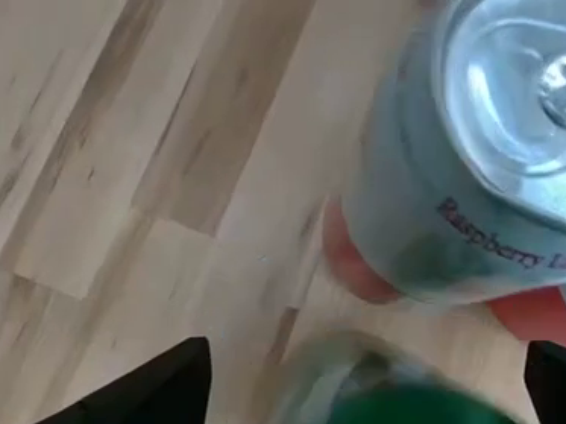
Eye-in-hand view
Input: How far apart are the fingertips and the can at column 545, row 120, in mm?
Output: 57 mm
